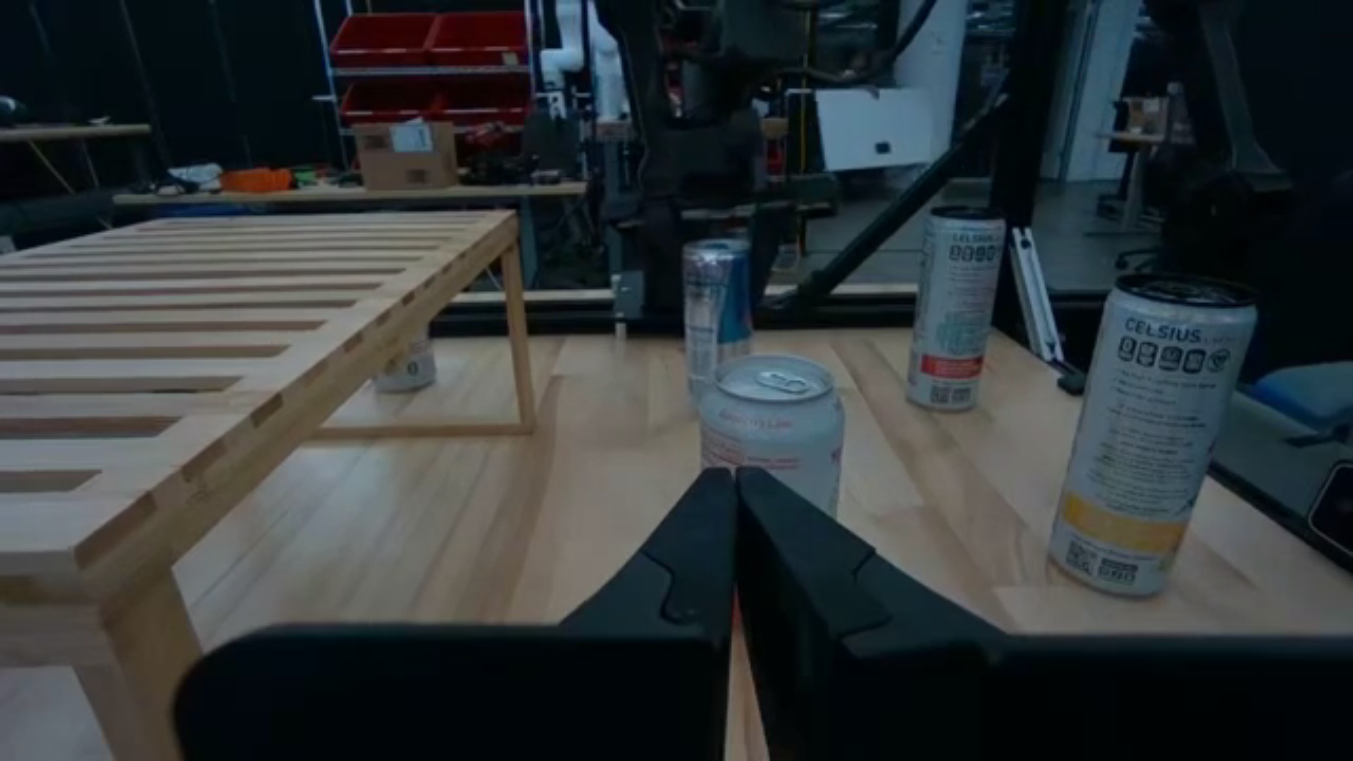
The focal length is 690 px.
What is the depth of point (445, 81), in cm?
365.8
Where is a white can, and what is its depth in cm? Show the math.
Pixel: (772, 415)
Endpoints: (702, 435), (842, 435)
Size in pixels = 842 − 702 = 140 px
Actual size ≈ 6.0 cm
Distance = focal length × actual size / size in pixels = 690 × 6.0 / 140 = 29.6 cm
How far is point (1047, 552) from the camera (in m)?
0.387
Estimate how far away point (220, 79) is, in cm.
343.0
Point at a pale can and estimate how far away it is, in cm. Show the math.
Pixel: (715, 261)
Endpoints: (686, 319), (752, 317)
Size in pixels = √((752 − 686)² + (319 − 317)²) = 66 px
Actual size ≈ 5.0 cm
Distance = focal length × actual size / size in pixels = 690 × 5.0 / 66 = 52.3 cm
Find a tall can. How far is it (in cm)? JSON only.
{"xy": [1176, 328], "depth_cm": 29.4}
